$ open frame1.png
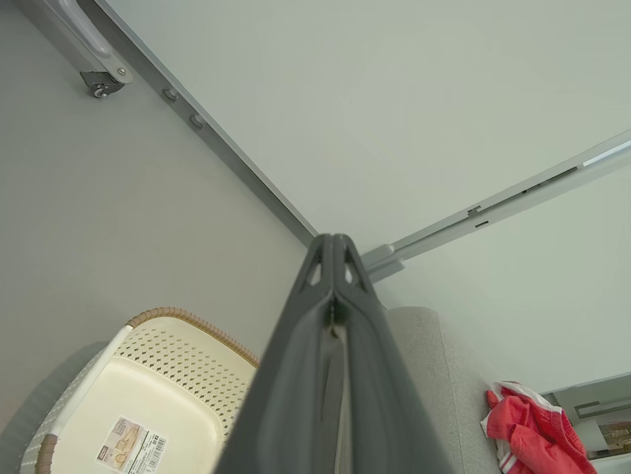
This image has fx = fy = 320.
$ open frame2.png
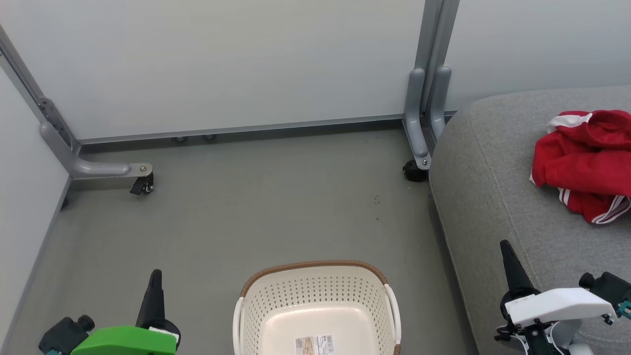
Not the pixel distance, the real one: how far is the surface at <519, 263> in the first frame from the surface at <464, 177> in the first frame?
It's about 341 millimetres.
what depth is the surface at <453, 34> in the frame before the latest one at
Close to 596 millimetres.
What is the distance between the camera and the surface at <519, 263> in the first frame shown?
Around 911 millimetres.
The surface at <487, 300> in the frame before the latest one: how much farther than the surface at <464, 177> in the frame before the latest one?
Roughly 239 millimetres farther from the camera.
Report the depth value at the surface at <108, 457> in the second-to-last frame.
Estimated at 411 millimetres.
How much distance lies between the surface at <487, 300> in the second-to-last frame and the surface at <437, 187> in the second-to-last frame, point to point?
Roughly 459 millimetres.
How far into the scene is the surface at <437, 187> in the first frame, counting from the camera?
804 millimetres or so.
